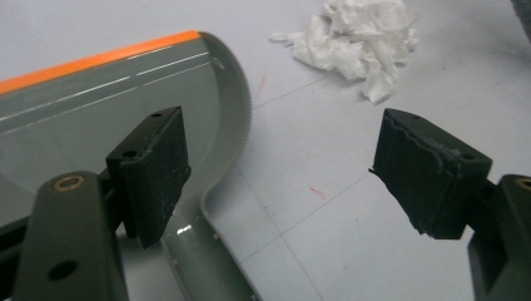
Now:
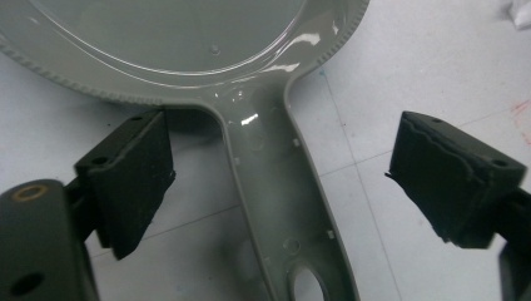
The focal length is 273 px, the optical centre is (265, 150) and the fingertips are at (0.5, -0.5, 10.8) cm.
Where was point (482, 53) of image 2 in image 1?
[355, 126]
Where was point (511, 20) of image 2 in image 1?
[368, 100]
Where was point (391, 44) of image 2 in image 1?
[287, 139]
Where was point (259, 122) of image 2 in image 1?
[193, 227]
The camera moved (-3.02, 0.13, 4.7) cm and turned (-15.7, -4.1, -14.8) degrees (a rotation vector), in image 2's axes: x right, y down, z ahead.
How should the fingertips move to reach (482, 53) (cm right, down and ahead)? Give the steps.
In image 1: (355, 126)
Lens distortion: small
Without the rotation = (355, 126) rotated by (15.7, 4.1, 14.8) degrees = (396, 75)
Disparity in x = 396 − 482 = -86 px
Pixels from centre = 396 − 265 = 131 px
Depth = (focal length × move right − pixels from centre × move ahead) / disparity = (273 × (-3.02) − 131 × 4.7) / (-86) = (-824.46 − 615.7) / (-86) = -1440.16 / (-86) = 16.7 cm
Right of the camera ≈ 13.5 cm
Down from the camera ≈ -6.0 cm
Offset = (right, down, depth) − fingertips = (13.5, -6.0, 16.7) − (0.5, -0.5, 10.8) = (13.0, -5.5, 5.9) cm
Would closing now pinch that exact spot? no
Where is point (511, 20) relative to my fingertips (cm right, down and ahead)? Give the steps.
In image 1: (368, 100)
Lens distortion: small
Without the rotation = (368, 100) rotated by (15.7, 4.1, 14.8) degrees = (421, 50)
Disparity in x = 421 − 511 = -90 px
Pixels from centre = 421 − 265 = 156 px
Depth = (focal length × move right − pixels from centre × move ahead) / disparity = (273 × (-3.02) − 156 × 4.7) / (-90) = (-824.46 − 733.2) / (-90) = -1557.66 / (-90) = 17.3 cm
Right of the camera = (x − centre x) × depth / focal length = (511 − 265) × 17.3 / 273 = 15.6 cm
Down from the camera = (y − centre y) × depth / focal length = (20 − 150) × 17.3 / 273 = -8.2 cm
Offset = (right, down, depth) − fingertips = (15.6, -8.2, 17.3) − (0.5, -0.5, 10.8) = (15.1, -7.7, 6.5) cm
Would closing now pinch that exact spot? no
